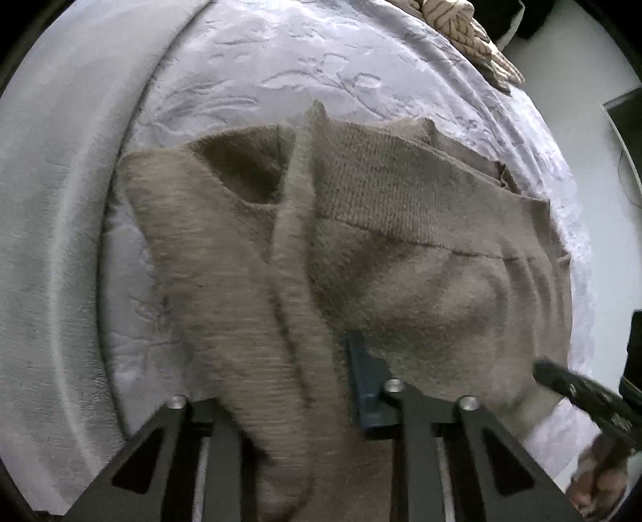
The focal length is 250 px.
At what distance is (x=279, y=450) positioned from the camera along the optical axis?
6.8 centimetres

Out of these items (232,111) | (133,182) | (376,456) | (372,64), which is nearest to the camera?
(133,182)

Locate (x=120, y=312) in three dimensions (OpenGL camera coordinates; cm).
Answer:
(-9.8, -1.9, -9.1)

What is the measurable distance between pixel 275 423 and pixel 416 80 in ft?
0.940

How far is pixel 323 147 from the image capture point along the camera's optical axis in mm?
127

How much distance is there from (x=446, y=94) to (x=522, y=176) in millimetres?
138

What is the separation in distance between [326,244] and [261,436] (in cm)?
8.7

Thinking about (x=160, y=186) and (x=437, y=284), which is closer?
(x=160, y=186)

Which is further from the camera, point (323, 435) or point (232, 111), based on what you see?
point (232, 111)

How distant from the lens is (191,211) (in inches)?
3.40

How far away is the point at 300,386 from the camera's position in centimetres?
8.7

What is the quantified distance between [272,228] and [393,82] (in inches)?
7.25

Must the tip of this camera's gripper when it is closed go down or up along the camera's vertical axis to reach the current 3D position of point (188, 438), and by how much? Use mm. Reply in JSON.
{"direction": "down", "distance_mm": 20}

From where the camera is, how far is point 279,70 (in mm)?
139

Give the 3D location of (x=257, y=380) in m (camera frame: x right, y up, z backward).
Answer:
(-0.022, -0.037, -0.078)

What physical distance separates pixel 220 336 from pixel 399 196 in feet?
0.395

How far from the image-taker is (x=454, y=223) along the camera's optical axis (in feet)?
0.498

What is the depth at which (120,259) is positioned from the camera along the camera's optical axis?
9.4 centimetres

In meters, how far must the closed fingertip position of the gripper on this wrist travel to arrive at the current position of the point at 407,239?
0.072

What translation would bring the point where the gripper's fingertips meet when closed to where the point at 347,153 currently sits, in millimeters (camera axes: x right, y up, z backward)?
(15, 103, 0)

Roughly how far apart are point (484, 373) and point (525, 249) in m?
0.137

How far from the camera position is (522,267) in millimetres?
175

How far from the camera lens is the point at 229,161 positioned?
0.118 m

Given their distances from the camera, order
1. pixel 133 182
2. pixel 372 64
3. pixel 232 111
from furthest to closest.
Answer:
pixel 372 64 > pixel 232 111 > pixel 133 182

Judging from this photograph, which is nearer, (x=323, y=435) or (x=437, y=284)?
(x=323, y=435)

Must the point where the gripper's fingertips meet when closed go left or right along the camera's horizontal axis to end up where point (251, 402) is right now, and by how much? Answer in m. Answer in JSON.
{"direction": "left", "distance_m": 0.023}

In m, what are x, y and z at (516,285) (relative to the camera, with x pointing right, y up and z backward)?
(0.173, -0.011, -0.171)
